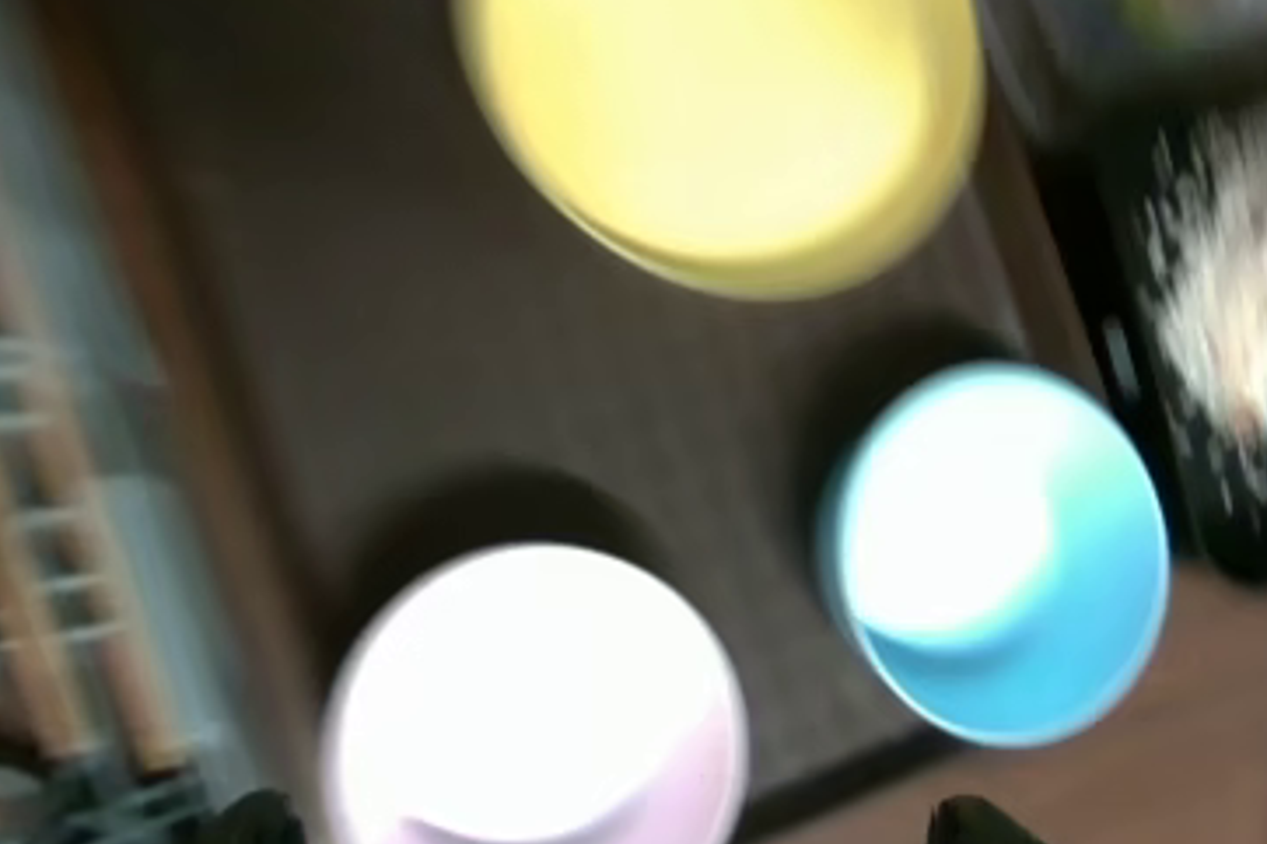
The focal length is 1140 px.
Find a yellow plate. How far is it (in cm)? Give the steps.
Location: (712, 1)
Edge pixels: (467, 61), (978, 61)
Size in pixels = 978 - 467 = 511 px
Physical size ≈ 18.5 cm
Depth = focal length × physical size / size in pixels = 1140 × 18.5 / 511 = 41.3 cm
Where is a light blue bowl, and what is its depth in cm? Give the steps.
Location: (1016, 677)
Edge pixels: (883, 676), (1123, 435)
Size in pixels = √((1123 - 883)² + (676 - 435)²) = 340 px
Physical size ≈ 11.4 cm
Depth = focal length × physical size / size in pixels = 1140 × 11.4 / 340 = 38.2 cm
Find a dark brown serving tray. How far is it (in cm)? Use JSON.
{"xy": [495, 390], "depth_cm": 38.0}
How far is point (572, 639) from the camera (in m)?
0.360
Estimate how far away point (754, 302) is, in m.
0.403
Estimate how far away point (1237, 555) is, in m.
0.439
